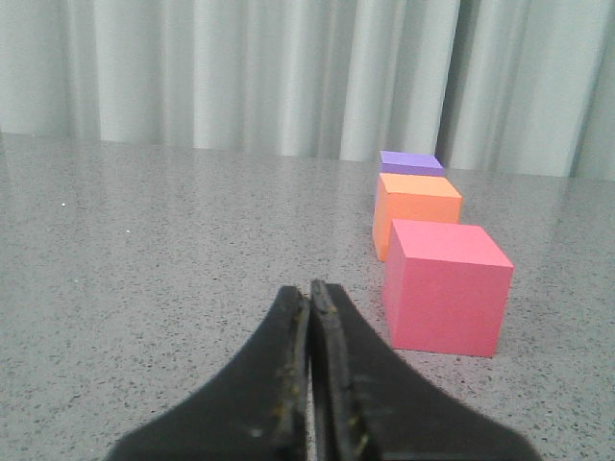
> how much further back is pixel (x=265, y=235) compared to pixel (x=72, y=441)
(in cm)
~22.5 centimetres.
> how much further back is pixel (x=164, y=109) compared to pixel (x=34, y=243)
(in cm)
~37.2 centimetres.
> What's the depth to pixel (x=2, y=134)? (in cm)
~71.8 centimetres.
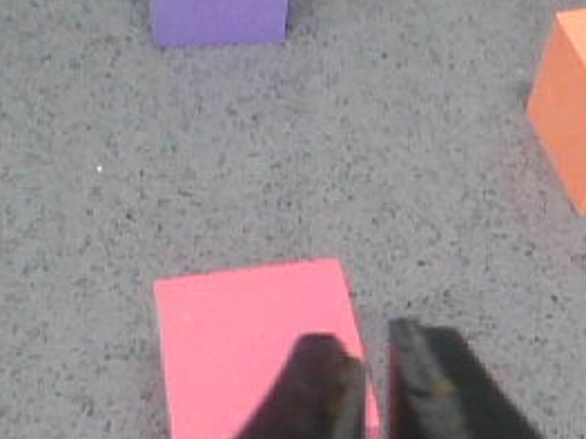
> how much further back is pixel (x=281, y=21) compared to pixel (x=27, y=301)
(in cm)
~8.1 centimetres.
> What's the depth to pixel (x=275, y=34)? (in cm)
~49.7 centimetres.
